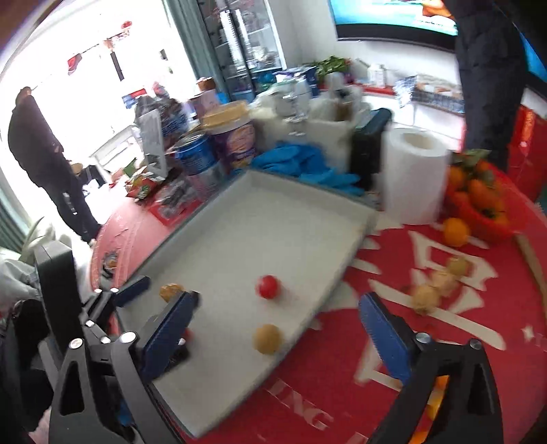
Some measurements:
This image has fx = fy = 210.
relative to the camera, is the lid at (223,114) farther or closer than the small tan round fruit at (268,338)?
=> farther
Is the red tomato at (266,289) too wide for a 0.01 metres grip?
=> Yes.
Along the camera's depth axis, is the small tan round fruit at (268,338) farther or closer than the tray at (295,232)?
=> closer
